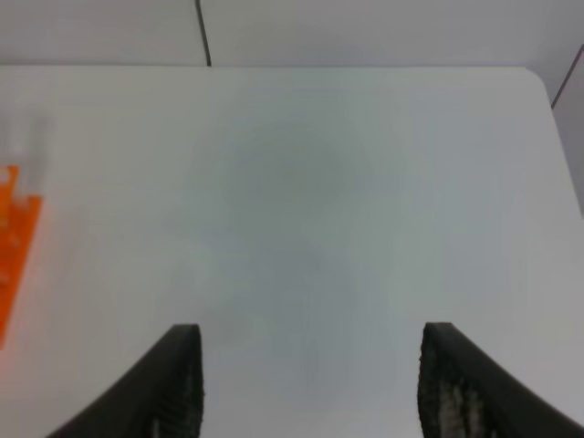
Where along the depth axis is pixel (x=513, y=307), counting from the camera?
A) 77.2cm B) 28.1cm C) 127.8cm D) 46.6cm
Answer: D)
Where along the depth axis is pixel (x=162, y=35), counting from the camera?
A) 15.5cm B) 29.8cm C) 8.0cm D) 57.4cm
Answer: D)
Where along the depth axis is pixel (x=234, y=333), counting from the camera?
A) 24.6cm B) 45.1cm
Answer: B)
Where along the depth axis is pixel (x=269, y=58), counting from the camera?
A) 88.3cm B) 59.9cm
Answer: B)
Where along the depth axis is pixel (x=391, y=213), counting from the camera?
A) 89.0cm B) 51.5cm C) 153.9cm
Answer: B)
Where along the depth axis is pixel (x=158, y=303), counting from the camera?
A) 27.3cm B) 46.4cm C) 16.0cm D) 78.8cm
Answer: B)
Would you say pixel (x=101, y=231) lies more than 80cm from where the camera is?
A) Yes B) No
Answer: B)
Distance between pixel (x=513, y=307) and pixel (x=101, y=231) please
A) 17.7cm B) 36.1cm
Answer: B)
